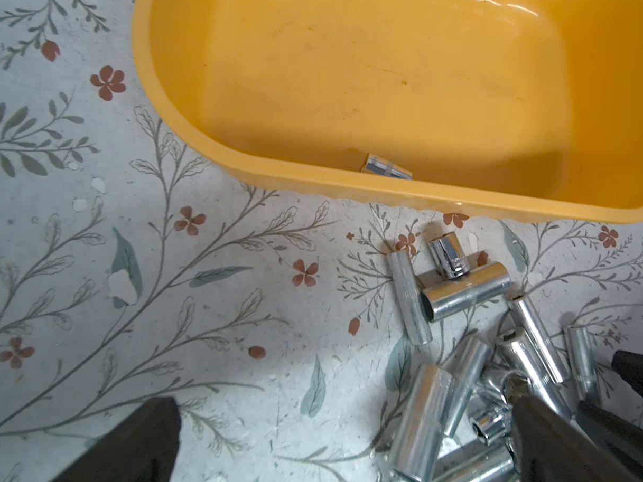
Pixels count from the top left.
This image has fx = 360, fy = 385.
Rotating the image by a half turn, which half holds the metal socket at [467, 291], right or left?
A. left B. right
A
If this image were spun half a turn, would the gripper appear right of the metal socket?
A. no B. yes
B
